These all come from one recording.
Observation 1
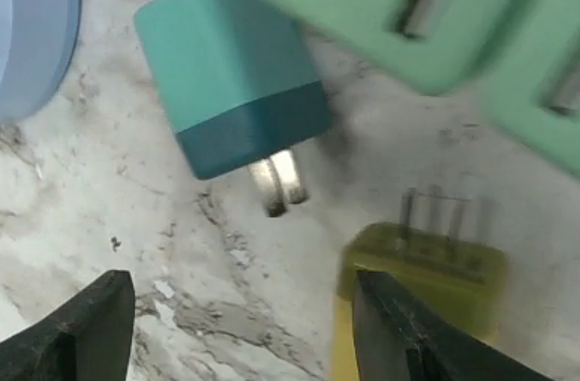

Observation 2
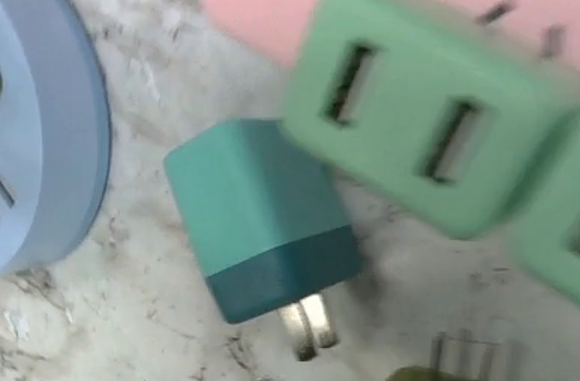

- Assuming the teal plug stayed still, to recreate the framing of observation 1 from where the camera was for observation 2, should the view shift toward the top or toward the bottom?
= toward the bottom
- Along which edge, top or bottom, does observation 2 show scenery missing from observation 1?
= top
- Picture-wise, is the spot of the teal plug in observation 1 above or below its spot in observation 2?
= above
